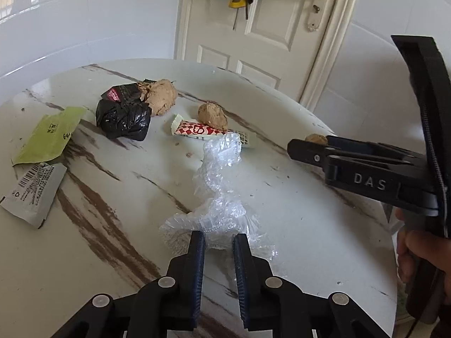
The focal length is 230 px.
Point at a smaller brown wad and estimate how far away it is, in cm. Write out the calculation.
Location: (213, 116)
Endpoints: (209, 126), (218, 104)
Span in pixels = sqrt((218 - 209)^2 + (126 - 104)^2) = 24 px
True span ≈ 2.5 cm
Depth = focal length * true span / span in pixels = 230 * 2.5 / 24 = 24.0 cm
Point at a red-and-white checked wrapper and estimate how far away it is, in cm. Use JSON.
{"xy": [202, 130], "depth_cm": 22.8}
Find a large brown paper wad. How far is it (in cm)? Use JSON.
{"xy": [162, 102], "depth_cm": 23.9}
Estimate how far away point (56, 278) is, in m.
0.13
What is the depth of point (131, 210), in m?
0.17
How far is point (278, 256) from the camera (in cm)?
16.9
